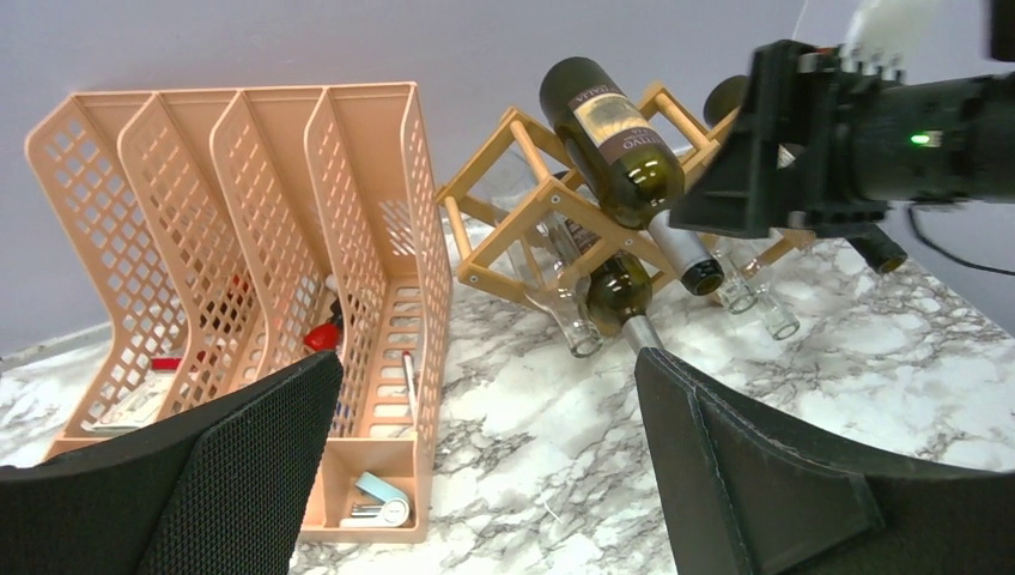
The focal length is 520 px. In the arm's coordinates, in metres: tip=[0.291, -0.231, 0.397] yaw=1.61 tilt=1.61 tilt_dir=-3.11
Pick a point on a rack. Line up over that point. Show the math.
Rack: at (226, 192)
Spot straight below the gripper: below the image
Offset right in the image ≈ -0.241 m
Offset up in the image ≈ 0.282 m
Image right, in the arm's axes = (cos(yaw), sin(yaw)) = (cos(1.61), sin(1.61)) = (-0.039, 0.999)
Image up, in the arm's axes = (-sin(yaw), cos(yaw)) = (-0.999, -0.039)
Move = offset right × image right + offset up × image up = -0.241 × (-0.039, 0.999) + 0.282 × (-0.999, -0.039) = (-0.272, -0.252) m
Goal = tip + move = (0.291, -0.231) + (-0.272, -0.252) = (0.019, -0.483) m
Distance to move = √((-0.272)² + (-0.252)²) = 0.371 m
Lined up to begin with (within 0.02 m)? 0.371 ≥ 0.02, so no
